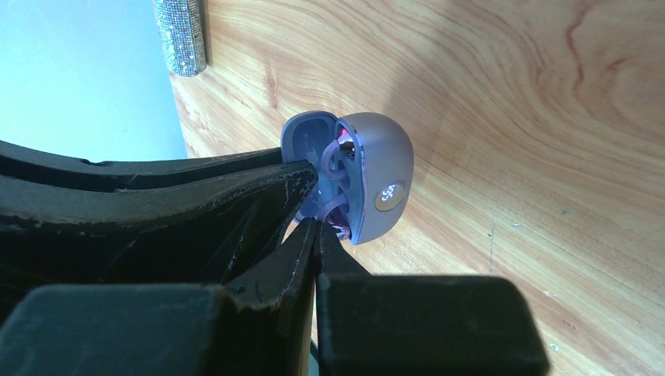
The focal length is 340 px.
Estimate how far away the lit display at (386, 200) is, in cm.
13.6
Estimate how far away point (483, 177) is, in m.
0.143
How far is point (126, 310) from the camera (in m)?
0.032
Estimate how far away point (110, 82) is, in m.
0.527
